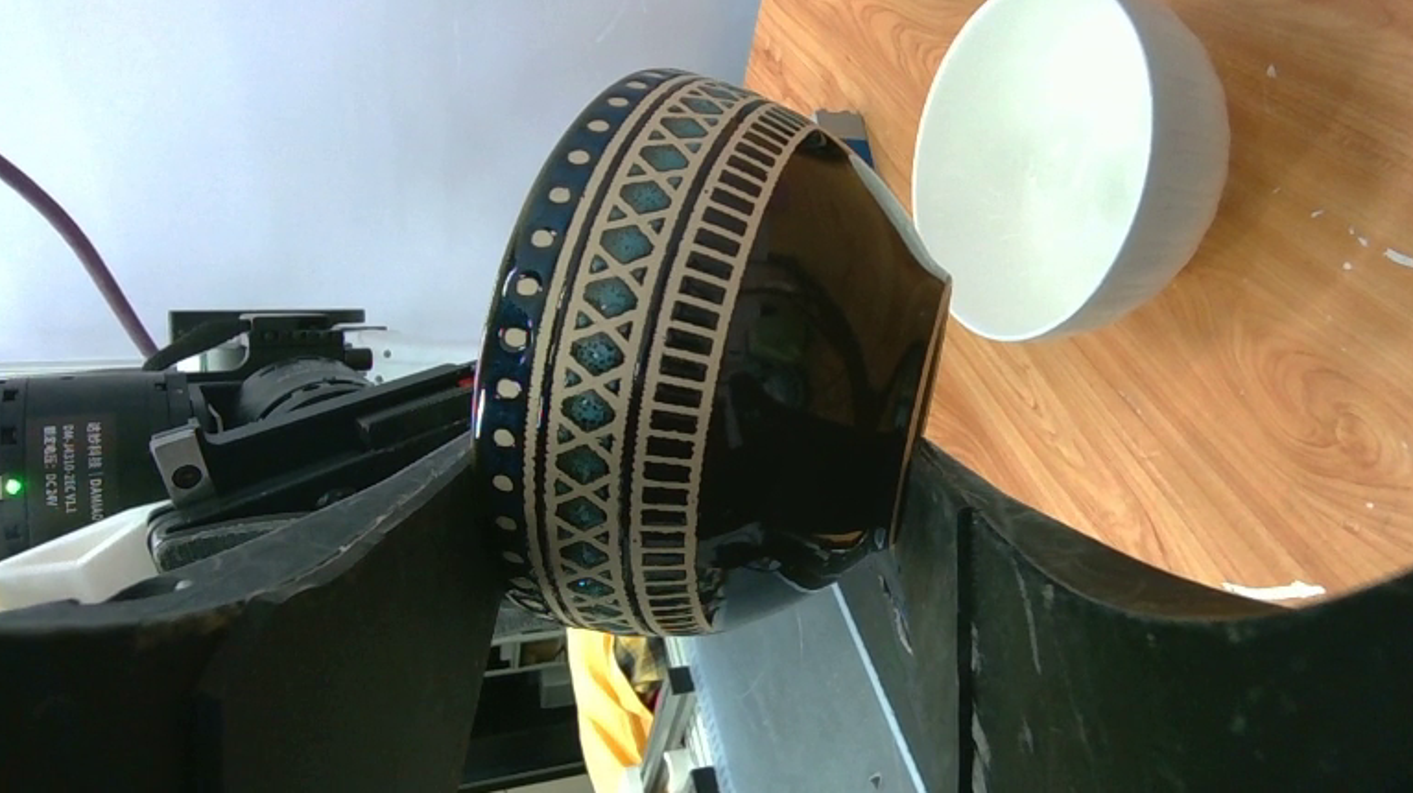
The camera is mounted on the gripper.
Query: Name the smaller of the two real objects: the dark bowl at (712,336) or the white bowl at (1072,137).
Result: The dark bowl
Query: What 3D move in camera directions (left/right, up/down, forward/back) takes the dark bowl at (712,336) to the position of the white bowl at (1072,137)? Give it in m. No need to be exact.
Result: Right: 0.13 m, up: 0.07 m, forward: 0.18 m
